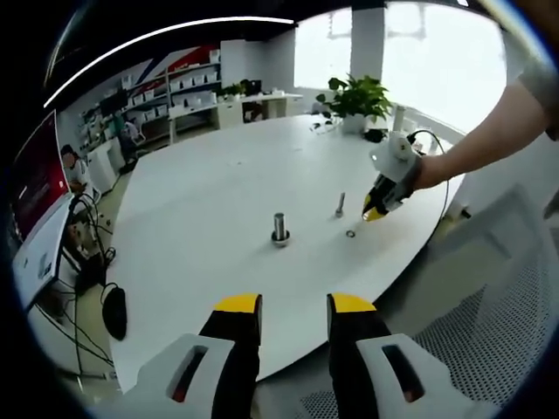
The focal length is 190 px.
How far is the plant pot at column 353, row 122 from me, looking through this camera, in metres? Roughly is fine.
about 0.92 metres
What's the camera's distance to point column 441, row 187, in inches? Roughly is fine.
about 22 inches
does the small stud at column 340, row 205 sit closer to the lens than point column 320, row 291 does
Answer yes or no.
no
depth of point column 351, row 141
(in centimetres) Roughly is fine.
about 84 centimetres
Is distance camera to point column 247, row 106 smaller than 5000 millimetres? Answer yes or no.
yes
